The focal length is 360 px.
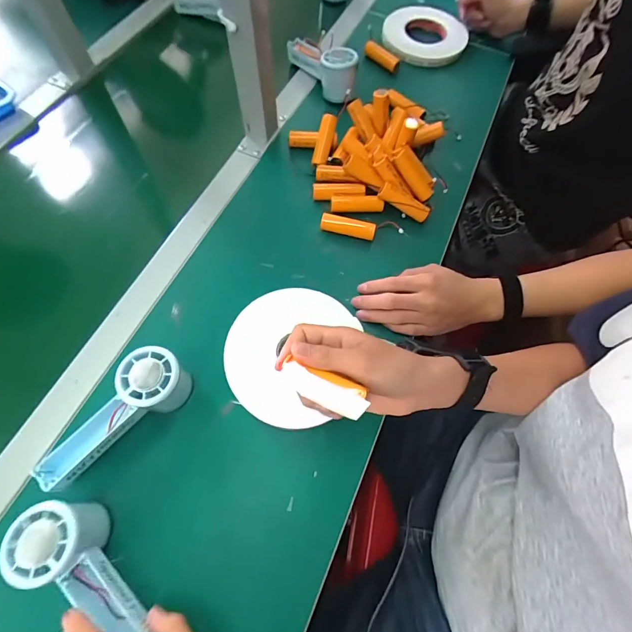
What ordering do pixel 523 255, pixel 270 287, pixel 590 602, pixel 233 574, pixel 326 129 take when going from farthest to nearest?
1. pixel 523 255
2. pixel 326 129
3. pixel 270 287
4. pixel 233 574
5. pixel 590 602

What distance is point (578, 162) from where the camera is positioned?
1.613ft

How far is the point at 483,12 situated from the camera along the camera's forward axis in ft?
2.13

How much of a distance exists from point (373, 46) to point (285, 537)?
2.422 ft

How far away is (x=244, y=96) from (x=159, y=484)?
1.618 feet

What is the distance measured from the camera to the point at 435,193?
19.82 inches

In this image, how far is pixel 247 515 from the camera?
15.48 inches

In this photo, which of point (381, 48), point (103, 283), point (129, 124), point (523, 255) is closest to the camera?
point (381, 48)

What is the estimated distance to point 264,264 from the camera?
0.46 metres

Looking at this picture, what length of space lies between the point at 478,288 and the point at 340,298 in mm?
163

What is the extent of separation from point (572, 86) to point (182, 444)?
2.162 ft

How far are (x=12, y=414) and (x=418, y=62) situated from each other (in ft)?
4.13

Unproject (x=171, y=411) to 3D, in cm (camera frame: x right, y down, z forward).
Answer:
(-15.6, 10.3, 40.0)

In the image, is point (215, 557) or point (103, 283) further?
point (103, 283)

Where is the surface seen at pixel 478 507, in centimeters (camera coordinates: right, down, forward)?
(16.7, 19.5, 37.7)

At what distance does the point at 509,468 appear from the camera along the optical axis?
15.31 inches

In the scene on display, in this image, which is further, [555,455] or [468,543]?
[468,543]

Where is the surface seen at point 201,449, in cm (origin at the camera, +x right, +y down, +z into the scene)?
(-12.5, 14.5, 40.4)

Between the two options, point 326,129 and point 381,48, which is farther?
point 381,48

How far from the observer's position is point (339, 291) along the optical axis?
17.99 inches

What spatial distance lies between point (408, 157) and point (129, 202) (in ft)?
2.26

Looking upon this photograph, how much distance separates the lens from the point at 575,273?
419 millimetres

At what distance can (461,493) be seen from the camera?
0.41 metres
